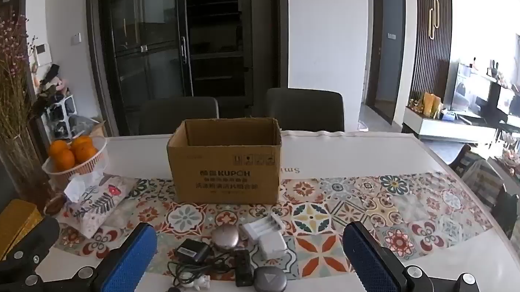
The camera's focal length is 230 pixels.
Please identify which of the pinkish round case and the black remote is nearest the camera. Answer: black remote
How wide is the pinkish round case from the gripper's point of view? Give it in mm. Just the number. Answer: 52
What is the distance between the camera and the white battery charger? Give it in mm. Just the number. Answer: 435
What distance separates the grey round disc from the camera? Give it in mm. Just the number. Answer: 319
